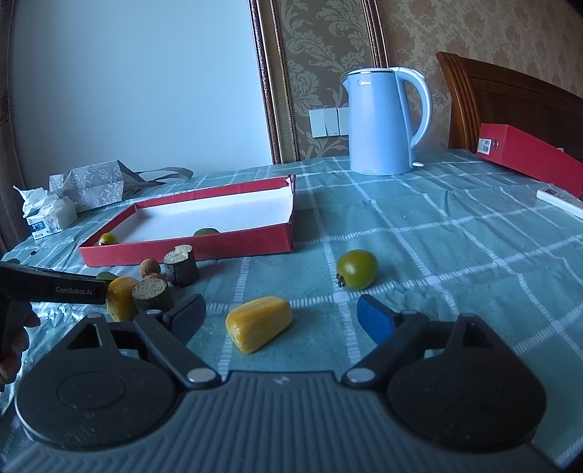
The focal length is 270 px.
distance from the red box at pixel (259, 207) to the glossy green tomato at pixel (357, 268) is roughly 24 cm
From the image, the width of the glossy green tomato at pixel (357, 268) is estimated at 3 cm.
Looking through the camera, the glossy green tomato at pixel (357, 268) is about 21 cm away.
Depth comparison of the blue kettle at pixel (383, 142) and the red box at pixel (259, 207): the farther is the blue kettle.
